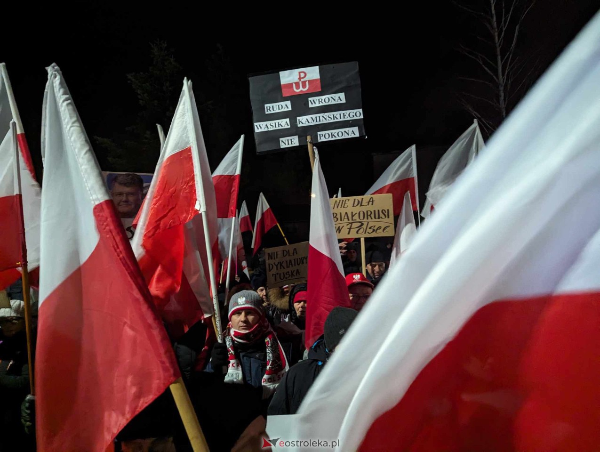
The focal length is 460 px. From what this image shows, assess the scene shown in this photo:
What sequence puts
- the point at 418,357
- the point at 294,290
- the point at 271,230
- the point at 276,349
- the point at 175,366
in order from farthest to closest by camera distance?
the point at 271,230, the point at 294,290, the point at 276,349, the point at 175,366, the point at 418,357

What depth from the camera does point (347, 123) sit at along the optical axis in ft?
17.0

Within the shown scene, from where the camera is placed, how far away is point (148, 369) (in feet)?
5.02

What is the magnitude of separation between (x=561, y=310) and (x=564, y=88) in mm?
421

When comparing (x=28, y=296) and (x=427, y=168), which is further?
(x=427, y=168)

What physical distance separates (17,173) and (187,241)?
1.20 metres

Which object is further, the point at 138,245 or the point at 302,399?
the point at 138,245

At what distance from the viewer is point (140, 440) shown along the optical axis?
232 cm

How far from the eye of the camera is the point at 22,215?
8.47 feet

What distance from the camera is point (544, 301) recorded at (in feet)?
3.02

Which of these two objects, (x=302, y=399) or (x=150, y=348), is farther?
(x=302, y=399)

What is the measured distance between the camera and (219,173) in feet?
19.2

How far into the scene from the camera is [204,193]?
3729mm

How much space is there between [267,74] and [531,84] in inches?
284

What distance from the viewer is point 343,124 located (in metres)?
5.18

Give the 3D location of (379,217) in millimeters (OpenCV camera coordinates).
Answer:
(807, -89, 4738)

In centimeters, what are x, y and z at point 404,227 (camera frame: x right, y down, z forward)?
(122, 2, 538)

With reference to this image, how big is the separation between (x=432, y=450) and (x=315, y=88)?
4.68m

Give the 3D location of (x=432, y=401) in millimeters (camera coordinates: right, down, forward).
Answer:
(286, 379, 1003)

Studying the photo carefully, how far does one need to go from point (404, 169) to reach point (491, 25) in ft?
20.7

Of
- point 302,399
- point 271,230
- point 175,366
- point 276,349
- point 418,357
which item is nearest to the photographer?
point 418,357

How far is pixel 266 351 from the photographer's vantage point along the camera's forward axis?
310cm

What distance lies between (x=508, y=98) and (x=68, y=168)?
33.7ft
